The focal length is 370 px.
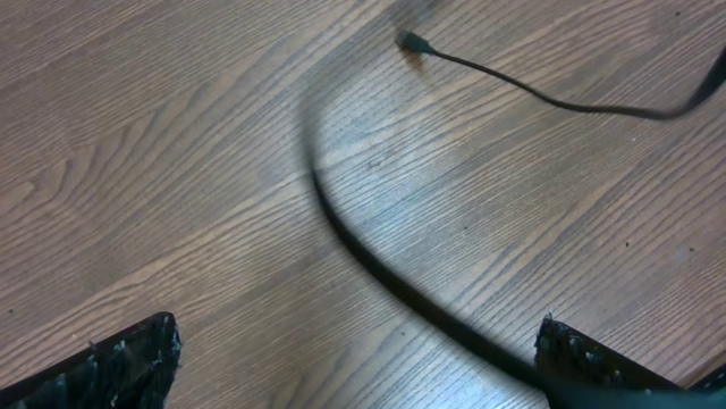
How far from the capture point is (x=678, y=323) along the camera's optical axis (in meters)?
0.355

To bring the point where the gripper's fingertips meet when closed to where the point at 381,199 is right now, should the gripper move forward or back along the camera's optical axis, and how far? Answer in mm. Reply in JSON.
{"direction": "forward", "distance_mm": 256}

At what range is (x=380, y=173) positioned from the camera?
352mm

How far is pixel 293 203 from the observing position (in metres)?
0.347

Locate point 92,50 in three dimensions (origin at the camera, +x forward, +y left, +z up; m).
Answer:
(0.349, 0.260, 0.148)

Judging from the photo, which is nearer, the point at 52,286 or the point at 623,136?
the point at 52,286

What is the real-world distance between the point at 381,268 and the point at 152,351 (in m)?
0.273

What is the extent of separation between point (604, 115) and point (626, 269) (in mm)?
154

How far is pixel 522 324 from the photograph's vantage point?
0.349 metres

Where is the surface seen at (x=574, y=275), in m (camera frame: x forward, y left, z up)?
(0.354, -0.203, -0.068)

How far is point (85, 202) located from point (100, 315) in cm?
10.4

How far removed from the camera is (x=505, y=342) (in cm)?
34.8

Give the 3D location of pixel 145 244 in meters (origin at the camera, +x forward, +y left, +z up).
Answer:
(0.339, 0.202, -0.037)

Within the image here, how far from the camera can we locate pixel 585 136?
0.363 m

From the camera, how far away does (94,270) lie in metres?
0.336

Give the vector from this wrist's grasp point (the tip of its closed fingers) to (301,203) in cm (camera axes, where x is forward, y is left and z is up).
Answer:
(25.2, 5.8, 3.5)

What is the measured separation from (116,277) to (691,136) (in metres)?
0.574

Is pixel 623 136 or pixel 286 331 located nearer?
pixel 286 331

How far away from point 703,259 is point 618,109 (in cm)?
16.9

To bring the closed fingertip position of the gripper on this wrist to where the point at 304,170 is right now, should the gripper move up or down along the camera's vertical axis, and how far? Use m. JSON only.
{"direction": "up", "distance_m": 0.066}

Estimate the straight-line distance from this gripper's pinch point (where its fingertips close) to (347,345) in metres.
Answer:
0.265

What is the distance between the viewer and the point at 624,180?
362 mm

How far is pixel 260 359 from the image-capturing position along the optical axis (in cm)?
33.7

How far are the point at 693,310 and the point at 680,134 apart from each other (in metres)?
0.174
